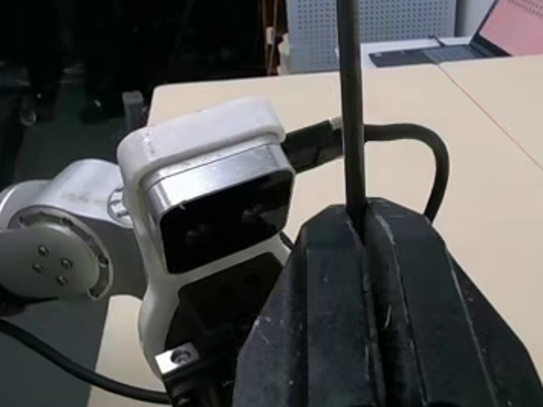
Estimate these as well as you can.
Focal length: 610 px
what is the distance from camera to pixel (421, 46) minus the distance to pixel (370, 218)
(Unit: millimeters) Roughly is fine. Answer: 1087 mm
Tell me the distance from the camera to pixel (349, 198). (Unit: millimeters) Roughly is fine. Answer: 99 mm
Of pixel (421, 312) and pixel (196, 130), which sits deeper in the scene? Answer: pixel (196, 130)
Identify whichever of pixel (536, 193) and pixel (165, 289) lies farther from the camera. Answer: pixel (536, 193)
what is distance between pixel (196, 130) and pixel (370, 218)
(Unit: millimeters) Roughly is fine. Answer: 93 mm
